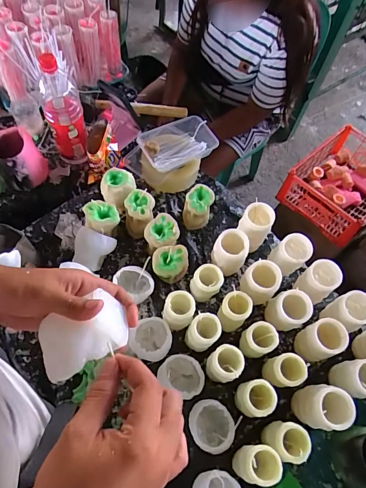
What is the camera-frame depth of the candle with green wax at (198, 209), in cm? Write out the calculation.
Edges: (203, 184), (190, 230)
True size across the view ≈ 10.4 cm
Size in the image = √((203 - 190)² + (230 - 184)²) = 48 px
Focal length ≈ 350 px
Distance = focal length × true size / size in the image = 350 × 10.4 / 48 = 75.8 cm
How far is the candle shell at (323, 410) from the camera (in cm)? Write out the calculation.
Edges: (290, 407), (355, 407)
True size across the view ≈ 10.6 cm
Size in the image = 355 - 290 = 65 px
Distance = focal length × true size / size in the image = 350 × 10.6 / 65 = 57.1 cm
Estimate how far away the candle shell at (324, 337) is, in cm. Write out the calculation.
Edges: (296, 353), (345, 328)
True size across the view ≈ 9.6 cm
Size in the image = √((345 - 296)² + (353 - 328)²) = 55 px
Distance = focal length × true size / size in the image = 350 × 9.6 / 55 = 61.1 cm
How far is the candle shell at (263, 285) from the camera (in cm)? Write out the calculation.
Edges: (247, 294), (277, 265)
True size across the view ≈ 7.9 cm
Size in the image = √((277 - 247)² + (294 - 265)²) = 42 px
Distance = focal length × true size / size in the image = 350 × 7.9 / 42 = 65.8 cm
